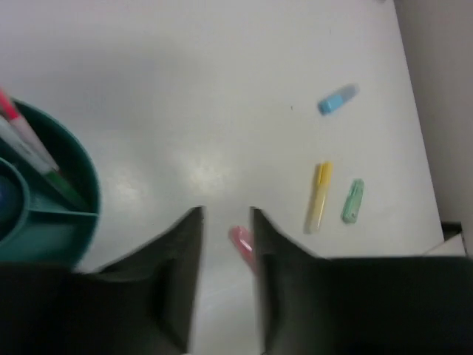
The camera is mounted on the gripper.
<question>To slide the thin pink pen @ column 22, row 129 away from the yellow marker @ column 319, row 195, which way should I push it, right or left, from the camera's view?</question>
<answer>left</answer>
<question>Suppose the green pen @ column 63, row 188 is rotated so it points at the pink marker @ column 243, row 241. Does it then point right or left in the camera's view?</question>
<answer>right</answer>
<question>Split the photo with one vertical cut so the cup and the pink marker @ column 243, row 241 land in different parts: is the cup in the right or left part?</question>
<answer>left</answer>
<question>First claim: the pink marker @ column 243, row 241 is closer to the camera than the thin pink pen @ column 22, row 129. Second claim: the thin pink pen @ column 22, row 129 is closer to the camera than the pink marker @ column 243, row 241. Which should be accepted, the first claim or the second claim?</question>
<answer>the second claim</answer>
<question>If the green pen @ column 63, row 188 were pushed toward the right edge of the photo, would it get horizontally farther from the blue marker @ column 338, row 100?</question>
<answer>no</answer>
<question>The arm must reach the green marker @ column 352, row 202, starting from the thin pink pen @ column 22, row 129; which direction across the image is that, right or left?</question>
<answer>right</answer>
